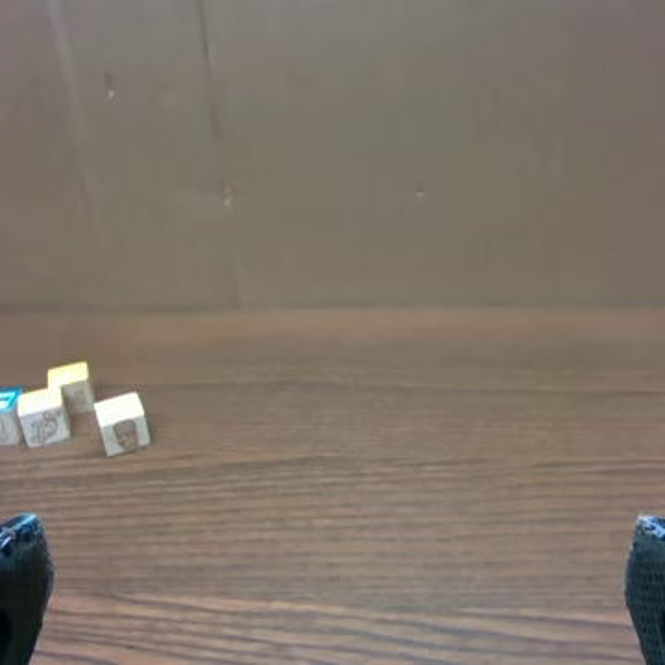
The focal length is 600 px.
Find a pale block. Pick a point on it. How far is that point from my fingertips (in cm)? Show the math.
Where the fingertips would meet: pixel (333, 550), depth ≈ 9.5 cm
Pale block: pixel (41, 403), depth ≈ 43.6 cm
Ahead = object depth - fingertip depth = 43.6 - 9.5 = 34.1 cm
Right of the fingertips ≈ -21.4 cm
Down from the fingertips ≈ 1.9 cm
Total distance = sqrt(ahead^2 + right^2 + down^2) = sqrt(34.1^2 + (-21.4)^2 + 1.9^2) = 40.3 cm
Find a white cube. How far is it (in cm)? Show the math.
Pixel: (120, 409)
Opposite edges: (115, 398), (130, 450)
Apparent span = sqrt((130 - 115)^2 + (450 - 398)^2) = 54 px
Real span ≈ 3.8 cm
Depth = focal length * real span / apparent span = 600 * 3.8 / 54 = 42.2 cm
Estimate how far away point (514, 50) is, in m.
0.519
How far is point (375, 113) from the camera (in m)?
0.554
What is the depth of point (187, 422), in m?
0.458
